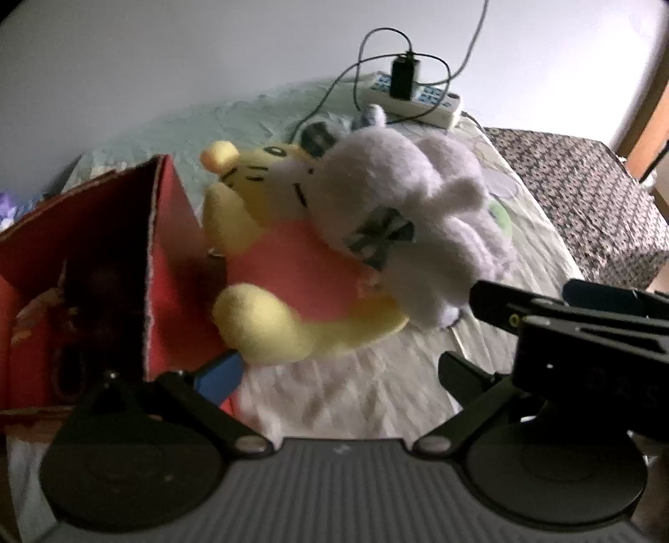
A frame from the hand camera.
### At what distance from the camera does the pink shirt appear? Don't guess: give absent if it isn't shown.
~17.6 centimeters

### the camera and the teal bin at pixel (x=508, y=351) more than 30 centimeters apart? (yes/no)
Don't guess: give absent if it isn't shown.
absent

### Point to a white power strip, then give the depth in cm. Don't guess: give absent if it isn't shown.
(x=418, y=100), 42.5 centimeters

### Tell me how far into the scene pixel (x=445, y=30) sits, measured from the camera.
~44.2 centimeters

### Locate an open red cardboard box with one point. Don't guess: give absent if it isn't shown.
(x=167, y=258)

